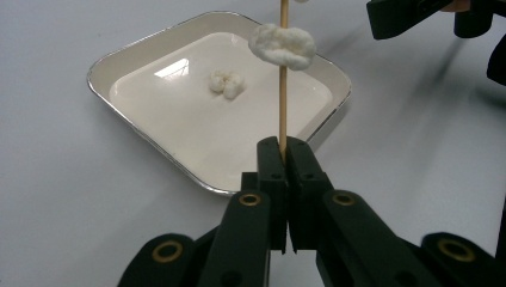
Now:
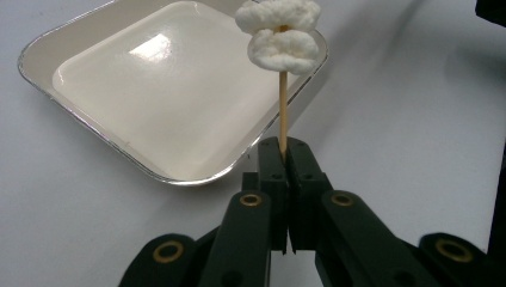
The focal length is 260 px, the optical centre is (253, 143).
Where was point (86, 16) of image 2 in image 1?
[142, 41]
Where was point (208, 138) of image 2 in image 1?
[244, 154]
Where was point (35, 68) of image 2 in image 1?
[98, 83]
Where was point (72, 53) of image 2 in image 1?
[126, 71]
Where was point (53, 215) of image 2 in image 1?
[110, 212]
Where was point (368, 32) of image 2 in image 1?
[384, 71]
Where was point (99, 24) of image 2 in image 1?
[151, 48]
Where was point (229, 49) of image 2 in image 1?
[262, 77]
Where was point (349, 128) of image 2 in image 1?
[367, 155]
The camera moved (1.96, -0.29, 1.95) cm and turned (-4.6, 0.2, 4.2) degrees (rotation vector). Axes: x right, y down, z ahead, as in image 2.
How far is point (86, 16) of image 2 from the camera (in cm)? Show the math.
In image 1: (142, 41)
Lens distortion: small
With the camera's turn undone = (142, 41) rotated by (4.6, -0.2, -4.2) degrees = (129, 25)
Disparity in x = 129 − 86 = 43 px
Pixels from centre = 129 − 253 = -124 px
Depth = (focal length × move right − pixels from centre × move ahead) ÷ disparity = (260 × 1.96 − (-124) × 1.95) ÷ 43 = (509.6 − (-241.8)) ÷ 43 = 751.4 ÷ 43 = 17.5 cm
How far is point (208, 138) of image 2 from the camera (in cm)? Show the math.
In image 1: (244, 154)
Lens distortion: small
With the camera's turn undone = (244, 154) rotated by (4.6, -0.2, -4.2) degrees = (243, 134)
Disparity in x = 243 − 208 = 35 px
Pixels from centre = 243 − 253 = -10 px
Depth = (focal length × move right − pixels from centre × move ahead) ÷ disparity = (260 × 1.96 − (-10) × 1.95) ÷ 35 = (509.6 − (-19.5)) ÷ 35 = 529.1 ÷ 35 = 15.1 cm
